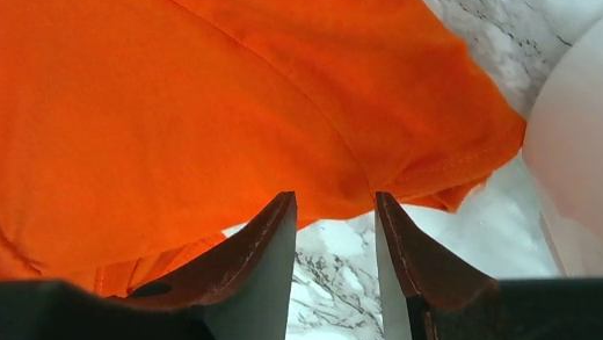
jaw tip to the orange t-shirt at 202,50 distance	0.08 meters
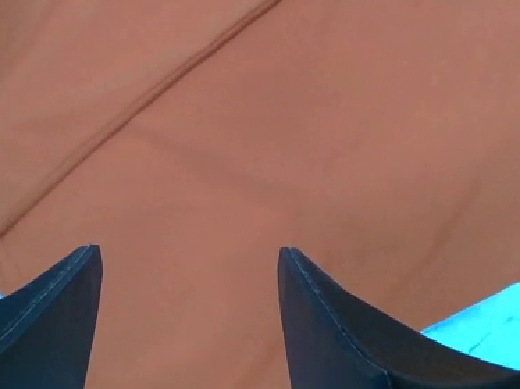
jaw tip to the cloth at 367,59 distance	0.20 meters
